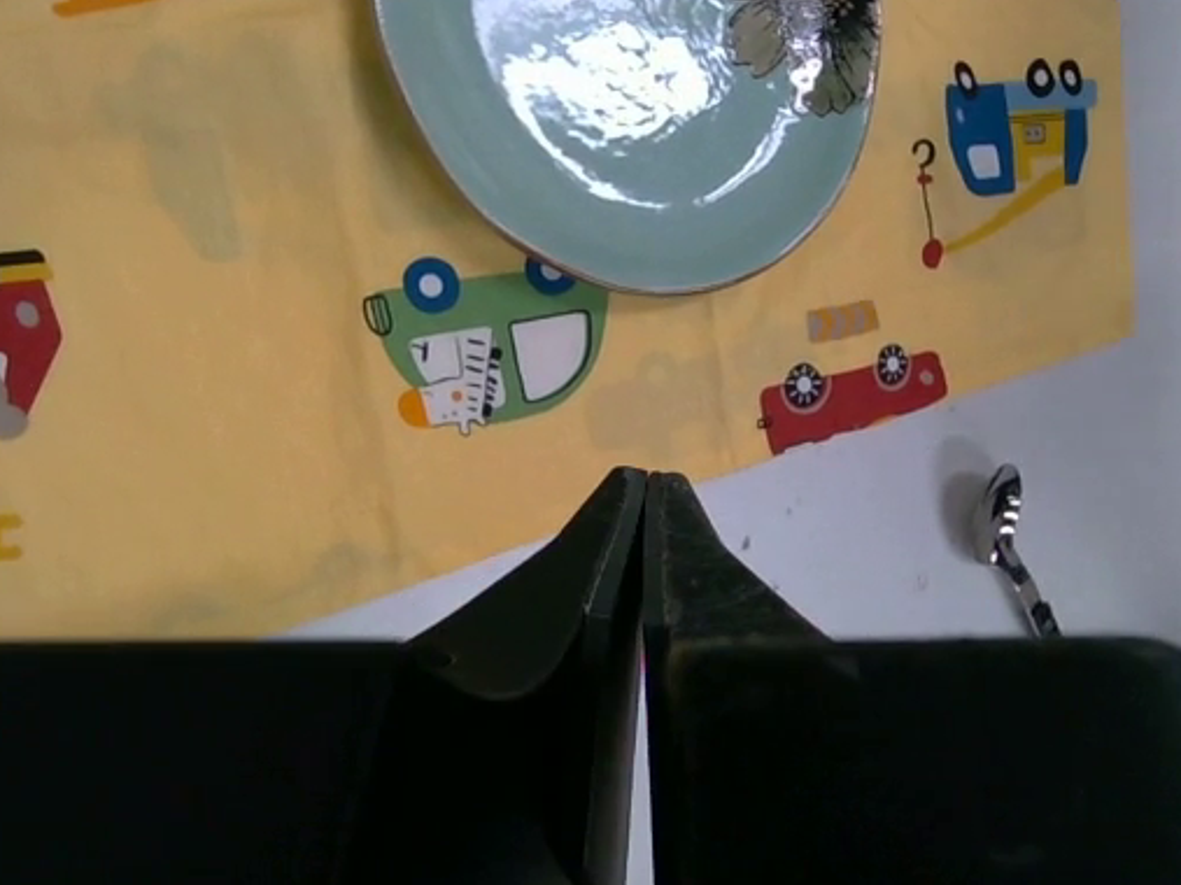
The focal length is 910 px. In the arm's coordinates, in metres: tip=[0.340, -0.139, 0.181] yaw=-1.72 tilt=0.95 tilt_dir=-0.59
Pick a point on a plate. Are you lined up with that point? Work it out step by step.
Plate: pixel (630, 3)
Spot straight below the gripper: (393, 413)
Gap right in the image ≈ 0.083 m
Gap up in the image ≈ 0.141 m
Image right, in the arm's axes = (cos(yaw), sin(yaw)) = (cos(-1.72), sin(-1.72)) = (-0.149, -0.989)
Image up, in the arm's axes = (-sin(yaw), cos(yaw)) = (0.989, -0.149)
Move = gap right × image right + gap up × image up = 0.083 × (-0.149, -0.989) + 0.141 × (0.989, -0.149) = (0.127, -0.103) m
New position = tip + move = (0.340, -0.139) + (0.127, -0.103) = (0.467, -0.242) m
Length of the move = √(0.127² + (-0.103)²) = 0.164 m
Lined up (within 0.02 m)? 0.164 ≥ 0.02, so no
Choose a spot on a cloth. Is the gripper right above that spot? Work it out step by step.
Cloth: pixel (185, 171)
Spot straight below the gripper: (393, 413)
Gap right in the image ≈ -0.057 m
Gap up in the image ≈ 0.072 m
Image right, in the arm's axes = (cos(yaw), sin(yaw)) = (cos(-1.72), sin(-1.72)) = (-0.149, -0.989)
Image up, in the arm's axes = (-sin(yaw), cos(yaw)) = (0.989, -0.149)
Move = gap right × image right + gap up × image up = -0.057 × (-0.149, -0.989) + 0.072 × (0.989, -0.149) = (0.080, 0.046) m
New position = tip + move = (0.340, -0.139) + (0.080, 0.046) = (0.420, -0.093) m
Length of the move = √(0.080² + 0.046²) = 0.092 m
Lined up (within 0.02 m)? 0.092 ≥ 0.02, so no
